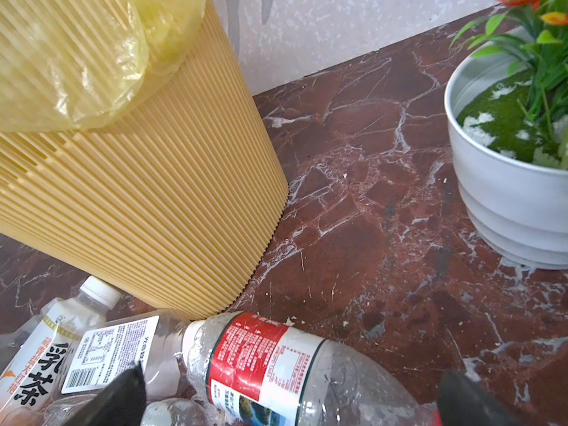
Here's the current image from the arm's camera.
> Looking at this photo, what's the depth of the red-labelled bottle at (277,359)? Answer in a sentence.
The depth of the red-labelled bottle at (277,359) is 0.190 metres.
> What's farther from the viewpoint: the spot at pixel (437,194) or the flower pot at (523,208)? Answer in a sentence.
Given the spot at pixel (437,194) and the flower pot at (523,208), the farther one from the lens is the spot at pixel (437,194).
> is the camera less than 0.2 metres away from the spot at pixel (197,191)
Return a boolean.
false
